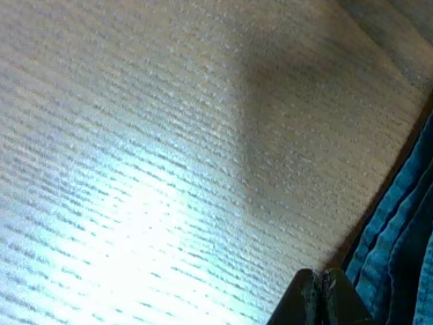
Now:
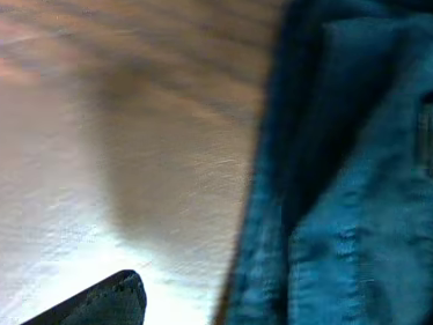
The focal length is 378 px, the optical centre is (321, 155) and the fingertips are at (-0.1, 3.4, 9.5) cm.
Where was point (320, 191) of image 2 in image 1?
out of view
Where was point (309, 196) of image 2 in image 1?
out of view
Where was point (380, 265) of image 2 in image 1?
out of view
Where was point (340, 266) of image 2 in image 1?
out of view
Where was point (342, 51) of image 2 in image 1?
out of view
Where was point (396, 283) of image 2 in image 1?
out of view
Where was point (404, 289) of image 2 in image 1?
out of view
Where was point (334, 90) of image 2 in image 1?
out of view
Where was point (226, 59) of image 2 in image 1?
[424, 15]
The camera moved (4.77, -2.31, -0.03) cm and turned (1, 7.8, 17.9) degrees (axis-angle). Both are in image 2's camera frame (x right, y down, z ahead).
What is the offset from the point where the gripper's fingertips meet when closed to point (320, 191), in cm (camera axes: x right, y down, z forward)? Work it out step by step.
Same point in image 1: out of view, so can't triangulate
Depth: about 17.5 cm
Right of the camera = (x - centre x) * depth / focal length = (320 - 321) * 17.5 / 378 = 0.0 cm
Down from the camera = (y - centre y) * depth / focal length = (191 - 155) * 17.5 / 378 = 1.7 cm
From the fingertips = (right, down, depth) - fingertips = (0.0, 1.7, 17.5) - (-0.1, 3.4, 9.5) = (0.1, -1.7, 8.0) cm
Would closing now pinch that exact spot? no
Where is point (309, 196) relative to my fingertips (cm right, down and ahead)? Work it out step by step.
Same point in image 1: out of view, so can't triangulate
Depth: about 17.7 cm
Right of the camera = (x - centre x) * depth / focal length = (309 - 321) * 17.7 / 378 = -0.6 cm
Down from the camera = (y - centre y) * depth / focal length = (196 - 155) * 17.7 / 378 = 1.9 cm
From the fingertips = (right, down, depth) - fingertips = (-0.6, 1.9, 17.7) - (-0.1, 3.4, 9.5) = (-0.5, -1.5, 8.2) cm
Would closing now pinch that exact spot? no
